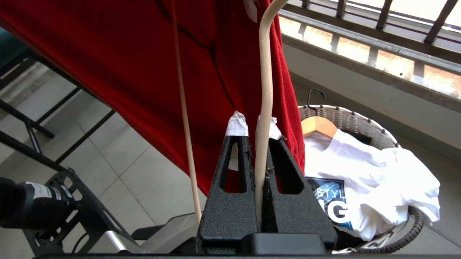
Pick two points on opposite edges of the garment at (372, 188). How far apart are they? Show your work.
Real span ≈ 18.9 cm
Opposite edges: (372, 146), (372, 239)
Apparent span = 239 - 146 = 93 px
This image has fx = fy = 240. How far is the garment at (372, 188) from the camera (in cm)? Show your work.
Distance = focal length · real span / apparent span = 240 · 18.9 / 93 = 48.8 cm
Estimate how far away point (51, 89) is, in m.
1.295
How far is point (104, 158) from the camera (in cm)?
118.3
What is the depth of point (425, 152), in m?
0.801
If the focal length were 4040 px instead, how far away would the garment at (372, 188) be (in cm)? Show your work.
Distance = focal length · real span / apparent span = 4040 · 18.9 / 93 = 821.0 cm
